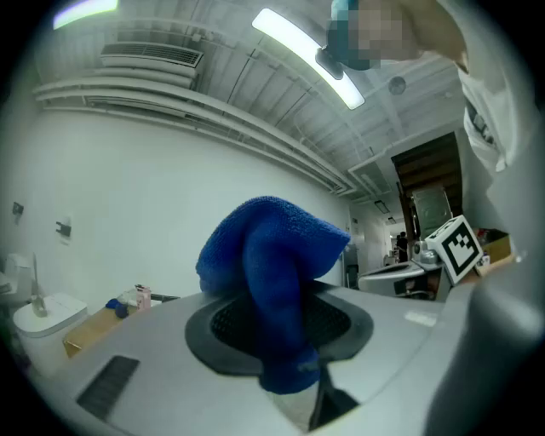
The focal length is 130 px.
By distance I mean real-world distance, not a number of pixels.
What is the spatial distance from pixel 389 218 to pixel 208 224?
574.2 cm

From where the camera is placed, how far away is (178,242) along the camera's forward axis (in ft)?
3.38

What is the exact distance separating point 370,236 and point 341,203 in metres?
2.03

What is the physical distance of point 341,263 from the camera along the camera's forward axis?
2.34 meters

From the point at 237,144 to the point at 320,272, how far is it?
1.97 metres

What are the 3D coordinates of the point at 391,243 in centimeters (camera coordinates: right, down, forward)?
(480.4, 106.2, 414.6)

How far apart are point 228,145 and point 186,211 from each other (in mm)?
1051

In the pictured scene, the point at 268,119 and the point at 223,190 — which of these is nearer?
the point at 223,190

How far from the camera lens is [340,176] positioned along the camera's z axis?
2116mm

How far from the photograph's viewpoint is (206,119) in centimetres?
131.8

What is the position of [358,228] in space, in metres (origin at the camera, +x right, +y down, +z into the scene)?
(2.270, 0.308, 3.112)

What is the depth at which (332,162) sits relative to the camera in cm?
218.5

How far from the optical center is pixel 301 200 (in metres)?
2.08

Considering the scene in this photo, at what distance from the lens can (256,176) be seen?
1.70m

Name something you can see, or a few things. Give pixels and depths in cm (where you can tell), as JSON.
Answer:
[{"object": "long ceiling light", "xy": [306, 55]}, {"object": "white toilet cistern", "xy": [44, 311]}, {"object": "bright blue terry cloth", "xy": [271, 248], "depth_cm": 7.9}, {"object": "brown cardboard box", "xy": [91, 331]}]

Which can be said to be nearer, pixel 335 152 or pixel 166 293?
pixel 166 293

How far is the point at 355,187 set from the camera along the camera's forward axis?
2391 millimetres

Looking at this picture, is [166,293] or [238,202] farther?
[238,202]
